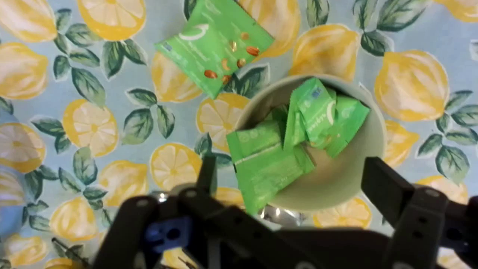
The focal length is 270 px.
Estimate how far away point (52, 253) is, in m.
0.436
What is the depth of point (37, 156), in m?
0.376
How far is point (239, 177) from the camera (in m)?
0.269
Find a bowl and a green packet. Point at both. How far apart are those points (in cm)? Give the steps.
Bowl: at (324, 188), depth ≈ 29.8 cm
Green packet: at (223, 39), depth ≈ 28.4 cm
Difference in the image plane ≈ 19.1 cm
Depth difference = 29.8 - 28.4 = 1.4 cm
Distance = sqrt(difference in the image plane^2 + depth difference^2) = sqrt(19.1^2 + 1.4^2) = 19.2 cm
